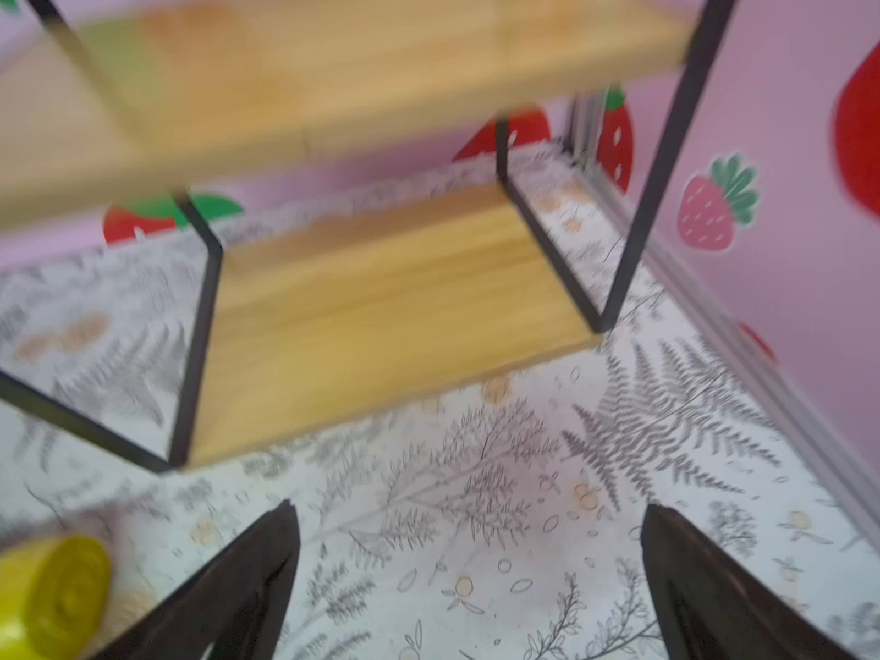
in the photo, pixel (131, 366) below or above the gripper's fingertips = above
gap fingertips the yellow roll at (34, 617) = 22.0 centimetres
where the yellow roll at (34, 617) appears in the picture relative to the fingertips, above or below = below
